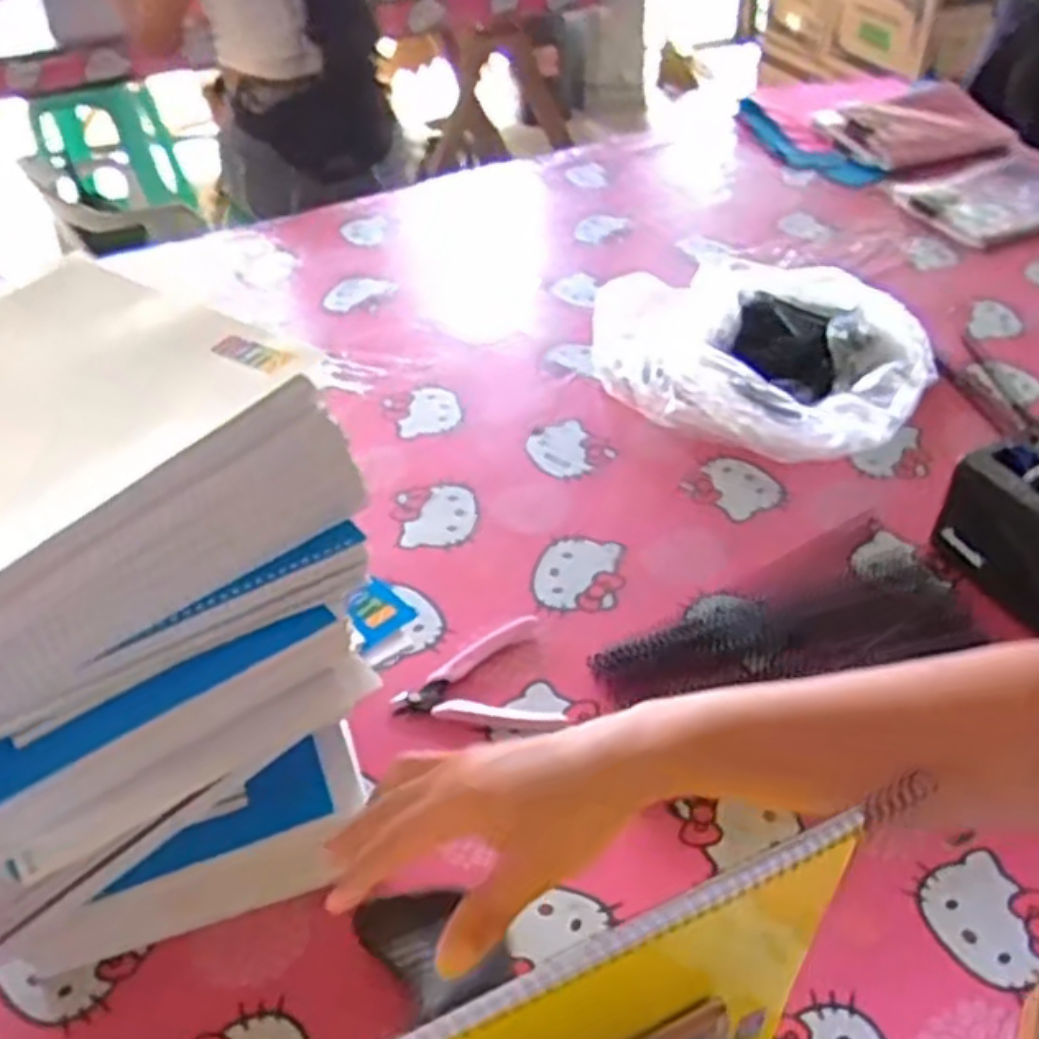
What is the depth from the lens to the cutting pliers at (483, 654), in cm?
68.4
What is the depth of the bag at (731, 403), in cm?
93.9
